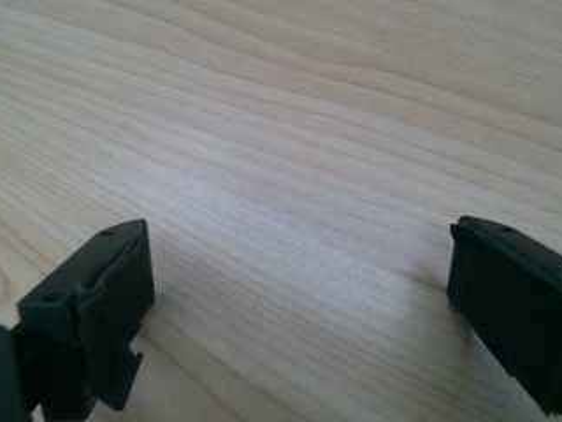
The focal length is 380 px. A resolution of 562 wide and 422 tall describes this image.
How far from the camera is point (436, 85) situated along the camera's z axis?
14.3 cm

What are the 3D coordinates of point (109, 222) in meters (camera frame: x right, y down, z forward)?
(-0.051, 0.003, 0.113)

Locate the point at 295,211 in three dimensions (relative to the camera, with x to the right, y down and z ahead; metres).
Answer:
(0.004, 0.000, 0.116)

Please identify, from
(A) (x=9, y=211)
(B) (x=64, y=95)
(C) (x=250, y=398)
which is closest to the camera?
(C) (x=250, y=398)

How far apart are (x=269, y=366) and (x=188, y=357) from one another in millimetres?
21

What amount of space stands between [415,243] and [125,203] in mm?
88

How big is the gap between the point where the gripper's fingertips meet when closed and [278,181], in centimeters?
1.9

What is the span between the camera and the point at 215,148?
0.127 meters

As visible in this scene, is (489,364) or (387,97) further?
(387,97)

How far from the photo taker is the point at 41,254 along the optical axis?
0.108 meters

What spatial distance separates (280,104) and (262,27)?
0.044 m

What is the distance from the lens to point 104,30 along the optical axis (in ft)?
0.508

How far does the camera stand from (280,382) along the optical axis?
0.307 ft

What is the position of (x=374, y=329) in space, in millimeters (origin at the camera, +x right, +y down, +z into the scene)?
(24, 31, 100)

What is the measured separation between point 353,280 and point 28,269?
9.1cm

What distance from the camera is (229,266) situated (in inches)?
4.23

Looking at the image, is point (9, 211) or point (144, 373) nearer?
point (144, 373)

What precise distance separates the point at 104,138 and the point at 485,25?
0.517 feet

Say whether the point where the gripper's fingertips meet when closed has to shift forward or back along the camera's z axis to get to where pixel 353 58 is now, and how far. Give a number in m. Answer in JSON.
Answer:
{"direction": "forward", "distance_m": 0.036}

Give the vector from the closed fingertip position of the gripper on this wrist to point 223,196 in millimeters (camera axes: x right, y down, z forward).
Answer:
(-23, -11, 5)

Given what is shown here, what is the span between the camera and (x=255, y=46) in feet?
0.495

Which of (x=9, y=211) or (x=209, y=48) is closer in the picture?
(x=9, y=211)

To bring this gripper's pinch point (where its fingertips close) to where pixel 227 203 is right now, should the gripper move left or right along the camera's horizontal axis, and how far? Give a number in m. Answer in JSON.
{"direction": "left", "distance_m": 0.022}

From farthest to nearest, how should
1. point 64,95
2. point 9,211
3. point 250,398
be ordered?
point 64,95
point 9,211
point 250,398

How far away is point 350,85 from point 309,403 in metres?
0.107

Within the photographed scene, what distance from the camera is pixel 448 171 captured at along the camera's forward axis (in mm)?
124

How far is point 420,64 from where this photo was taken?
0.148 meters
